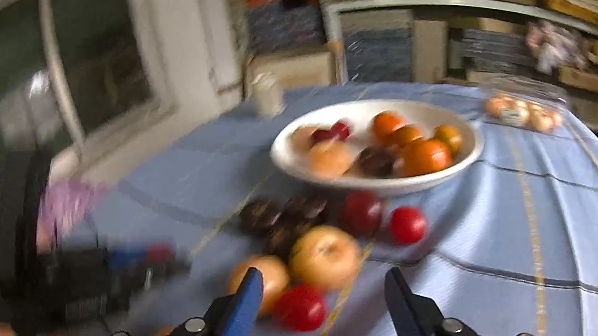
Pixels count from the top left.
the small red tomato at pixel (301, 308) grip opening (centimetres):
3
the orange fruit at pixel (422, 156) distance from the small red tomato at pixel (301, 308) (centimetres):
18
the orange fruit at pixel (422, 156) vs the small red tomato at pixel (301, 308) farther:
orange fruit
